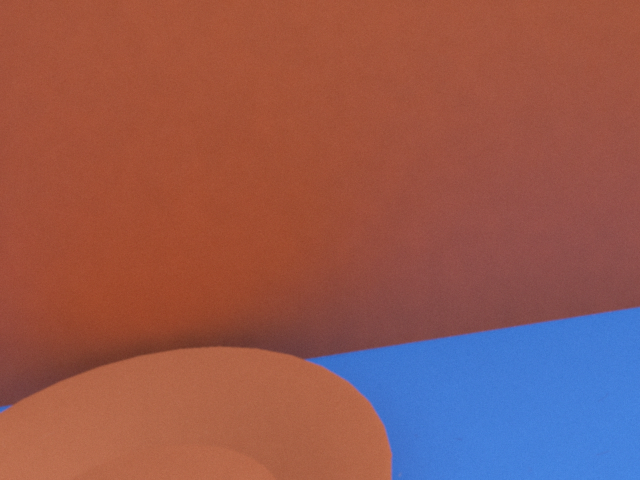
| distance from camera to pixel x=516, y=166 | 0.65 metres |
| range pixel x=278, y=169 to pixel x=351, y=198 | 0.03 metres |
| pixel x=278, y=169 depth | 0.66 metres |
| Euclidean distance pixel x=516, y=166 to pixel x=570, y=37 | 0.05 metres |
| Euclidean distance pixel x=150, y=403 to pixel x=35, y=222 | 0.08 metres |
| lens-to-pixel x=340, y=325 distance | 0.69 metres |
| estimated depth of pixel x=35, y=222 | 0.67 metres |
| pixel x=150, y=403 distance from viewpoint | 0.68 metres |
